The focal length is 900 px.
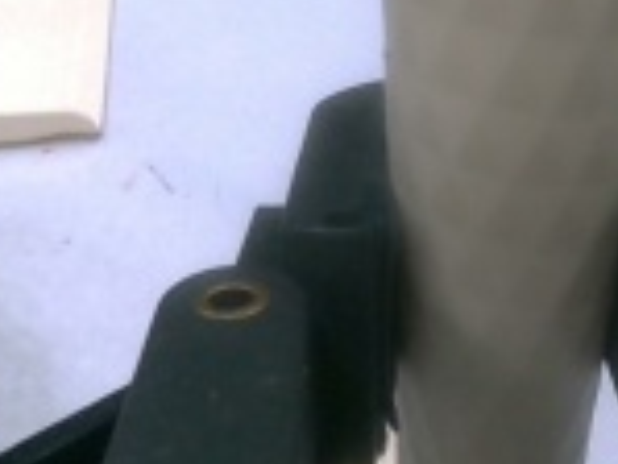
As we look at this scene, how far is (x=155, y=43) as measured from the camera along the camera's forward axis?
1.512 feet

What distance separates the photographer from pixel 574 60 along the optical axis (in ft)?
0.225

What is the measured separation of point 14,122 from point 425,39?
0.344 metres

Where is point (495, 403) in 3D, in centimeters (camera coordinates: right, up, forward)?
(1.9, -1.7, 9.0)

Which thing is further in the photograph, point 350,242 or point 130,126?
point 130,126

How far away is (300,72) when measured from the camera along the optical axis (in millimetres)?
438

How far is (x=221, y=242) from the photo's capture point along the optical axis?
0.349m

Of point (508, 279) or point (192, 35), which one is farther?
point (192, 35)

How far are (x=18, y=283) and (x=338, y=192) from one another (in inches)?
10.76

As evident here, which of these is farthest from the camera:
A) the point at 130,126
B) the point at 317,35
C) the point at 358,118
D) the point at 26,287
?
the point at 317,35

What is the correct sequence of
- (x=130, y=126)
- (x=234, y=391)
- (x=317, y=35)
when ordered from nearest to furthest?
(x=234, y=391)
(x=130, y=126)
(x=317, y=35)

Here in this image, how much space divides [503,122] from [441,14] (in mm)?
10

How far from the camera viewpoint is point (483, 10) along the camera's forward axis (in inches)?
2.66

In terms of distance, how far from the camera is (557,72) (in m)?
0.069

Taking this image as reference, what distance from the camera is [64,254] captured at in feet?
1.134

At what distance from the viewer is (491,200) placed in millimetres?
77

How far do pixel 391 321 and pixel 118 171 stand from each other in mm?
309

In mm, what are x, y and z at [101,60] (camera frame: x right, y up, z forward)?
(-99, 84, 446)

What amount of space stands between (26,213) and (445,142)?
12.30 inches

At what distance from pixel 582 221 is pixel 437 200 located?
0.013 m

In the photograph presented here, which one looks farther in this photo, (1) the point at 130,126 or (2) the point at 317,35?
(2) the point at 317,35

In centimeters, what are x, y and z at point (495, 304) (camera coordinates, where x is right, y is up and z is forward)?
(1.7, -0.7, 8.3)

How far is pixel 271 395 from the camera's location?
0.209 ft
